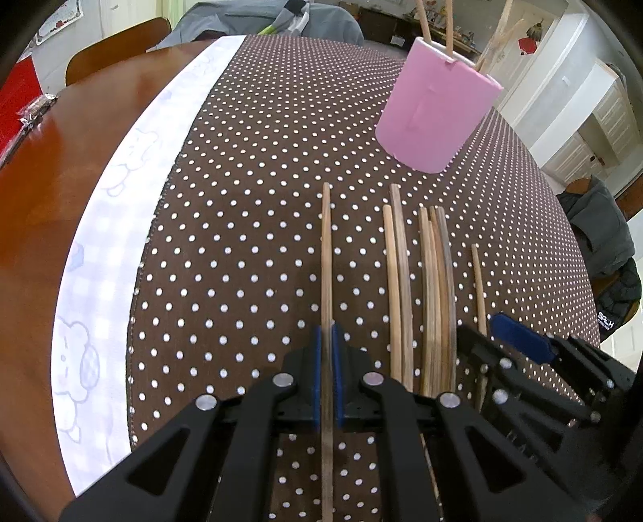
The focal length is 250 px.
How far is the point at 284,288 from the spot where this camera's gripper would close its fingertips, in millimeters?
32

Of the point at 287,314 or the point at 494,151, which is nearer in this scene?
the point at 287,314

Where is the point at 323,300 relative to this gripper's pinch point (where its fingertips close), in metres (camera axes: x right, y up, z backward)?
(0.000, 0.018, -0.002)

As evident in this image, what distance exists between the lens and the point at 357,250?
0.15 meters

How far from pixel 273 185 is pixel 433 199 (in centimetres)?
12.9

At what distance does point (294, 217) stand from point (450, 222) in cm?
12.6

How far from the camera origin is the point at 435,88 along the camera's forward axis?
127mm

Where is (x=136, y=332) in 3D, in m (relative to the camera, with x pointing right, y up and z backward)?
(-0.103, -0.036, -0.104)

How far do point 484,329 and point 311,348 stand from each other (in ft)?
0.43

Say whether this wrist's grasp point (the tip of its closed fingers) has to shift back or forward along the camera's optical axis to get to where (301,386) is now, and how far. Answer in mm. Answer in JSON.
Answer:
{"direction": "back", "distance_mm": 52}

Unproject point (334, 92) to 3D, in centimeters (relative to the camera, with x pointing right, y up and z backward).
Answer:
(1.2, 20.0, -23.0)

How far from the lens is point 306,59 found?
27.1 centimetres

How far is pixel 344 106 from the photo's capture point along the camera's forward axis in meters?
0.22

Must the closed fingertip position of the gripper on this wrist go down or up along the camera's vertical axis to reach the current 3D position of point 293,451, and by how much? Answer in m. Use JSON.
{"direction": "down", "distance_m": 0.058}

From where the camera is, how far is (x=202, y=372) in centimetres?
10.6

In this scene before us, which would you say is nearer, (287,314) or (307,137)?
(287,314)

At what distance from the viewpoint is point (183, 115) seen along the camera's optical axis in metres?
0.18

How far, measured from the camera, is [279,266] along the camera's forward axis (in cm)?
13.7

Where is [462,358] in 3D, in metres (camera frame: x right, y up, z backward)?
(0.092, -0.060, -0.137)

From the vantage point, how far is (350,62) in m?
0.29

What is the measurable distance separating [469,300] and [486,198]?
0.13m

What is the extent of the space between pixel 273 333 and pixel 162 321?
0.06 m

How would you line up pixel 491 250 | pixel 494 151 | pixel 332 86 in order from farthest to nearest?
pixel 494 151 → pixel 332 86 → pixel 491 250

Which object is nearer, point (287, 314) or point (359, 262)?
point (287, 314)

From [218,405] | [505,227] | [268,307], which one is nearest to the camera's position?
[218,405]

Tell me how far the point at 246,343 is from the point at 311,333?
0.113 ft

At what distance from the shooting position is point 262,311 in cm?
12.6
